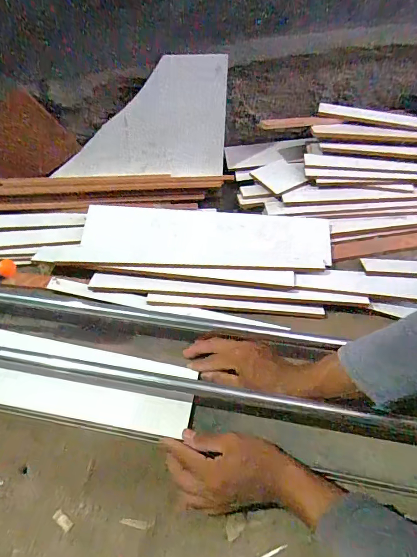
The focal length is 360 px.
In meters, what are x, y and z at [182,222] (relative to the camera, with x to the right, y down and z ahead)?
(-0.057, -0.117, 0.757)

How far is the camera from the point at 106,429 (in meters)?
0.506

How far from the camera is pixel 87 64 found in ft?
2.186

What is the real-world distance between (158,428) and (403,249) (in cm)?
60.5

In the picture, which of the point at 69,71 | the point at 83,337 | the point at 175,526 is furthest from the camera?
the point at 69,71

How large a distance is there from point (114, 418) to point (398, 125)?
32.00 inches

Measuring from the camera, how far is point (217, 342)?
1.758 feet

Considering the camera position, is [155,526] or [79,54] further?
[79,54]

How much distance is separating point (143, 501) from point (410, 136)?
33.20 inches

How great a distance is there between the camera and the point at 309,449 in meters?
0.476

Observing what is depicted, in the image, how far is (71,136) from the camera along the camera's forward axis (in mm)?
807

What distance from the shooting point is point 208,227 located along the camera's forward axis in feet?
2.496

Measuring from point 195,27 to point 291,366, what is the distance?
564 millimetres

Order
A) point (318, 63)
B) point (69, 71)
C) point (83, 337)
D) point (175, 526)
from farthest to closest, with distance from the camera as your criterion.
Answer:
point (318, 63)
point (69, 71)
point (83, 337)
point (175, 526)

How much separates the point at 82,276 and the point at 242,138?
500mm

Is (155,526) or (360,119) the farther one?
(360,119)

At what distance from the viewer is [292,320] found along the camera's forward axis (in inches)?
25.59

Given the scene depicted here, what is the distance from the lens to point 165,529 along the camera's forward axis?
1.480ft

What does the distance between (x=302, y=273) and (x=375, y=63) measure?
49.8cm

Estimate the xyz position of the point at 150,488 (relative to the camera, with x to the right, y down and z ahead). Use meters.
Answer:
(-0.077, 0.274, 0.476)

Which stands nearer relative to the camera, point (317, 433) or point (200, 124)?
point (317, 433)

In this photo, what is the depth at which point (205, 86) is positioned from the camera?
755mm

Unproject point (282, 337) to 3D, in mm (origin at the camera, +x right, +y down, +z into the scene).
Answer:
(102, 82, 509)
